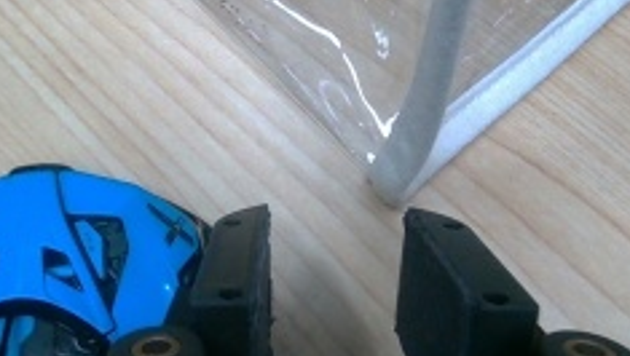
Q: distance between the surface at x=406, y=62 and the surface at x=167, y=73? Straight line: 6.0cm.
Q: distance between the surface at x=38, y=301 and the surface at x=497, y=346? Straight line: 6.2cm.
Q: distance between the surface at x=105, y=156 and the surface at x=443, y=250? Straight line: 8.5cm.
Tell me the distance from the camera to the surface at x=406, y=62. It's roughly 15.4cm from the lens.
I need to know which of the surface at x=38, y=301 and the surface at x=105, y=156 is farther from the camera. The more distant is the surface at x=105, y=156.
